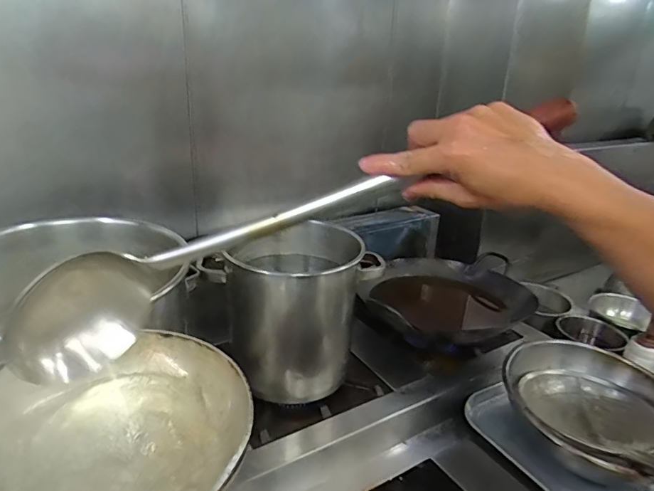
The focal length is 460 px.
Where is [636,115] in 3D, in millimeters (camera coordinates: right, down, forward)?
(1161, -489, 1821)

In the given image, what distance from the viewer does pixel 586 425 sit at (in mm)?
894

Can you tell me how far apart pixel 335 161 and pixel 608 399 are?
78.8 cm

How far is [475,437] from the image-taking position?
0.897 metres

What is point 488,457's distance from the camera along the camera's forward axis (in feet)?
2.841

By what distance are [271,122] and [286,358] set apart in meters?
0.579

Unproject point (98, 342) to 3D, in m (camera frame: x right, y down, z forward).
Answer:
(-0.213, 0.090, 0.415)

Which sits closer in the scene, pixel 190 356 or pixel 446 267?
pixel 190 356

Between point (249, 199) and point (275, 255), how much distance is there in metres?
0.254

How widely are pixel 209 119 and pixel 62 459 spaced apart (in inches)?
30.64

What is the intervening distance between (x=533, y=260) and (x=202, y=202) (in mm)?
1037

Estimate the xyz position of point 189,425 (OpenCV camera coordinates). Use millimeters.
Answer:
(-142, 185, 465)

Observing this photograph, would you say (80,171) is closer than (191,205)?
Yes

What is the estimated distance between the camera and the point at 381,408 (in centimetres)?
89.6

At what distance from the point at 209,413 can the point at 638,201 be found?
1.405 feet

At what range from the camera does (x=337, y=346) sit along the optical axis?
0.919m

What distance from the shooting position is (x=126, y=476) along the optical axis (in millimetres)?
410

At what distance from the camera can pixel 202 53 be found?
95.5 centimetres

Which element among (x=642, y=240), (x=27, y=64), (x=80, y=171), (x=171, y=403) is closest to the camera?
(x=642, y=240)

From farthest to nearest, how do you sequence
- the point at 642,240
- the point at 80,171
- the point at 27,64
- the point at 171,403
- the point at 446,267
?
the point at 446,267, the point at 80,171, the point at 27,64, the point at 171,403, the point at 642,240

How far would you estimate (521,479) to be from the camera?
817 mm

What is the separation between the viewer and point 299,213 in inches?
16.44
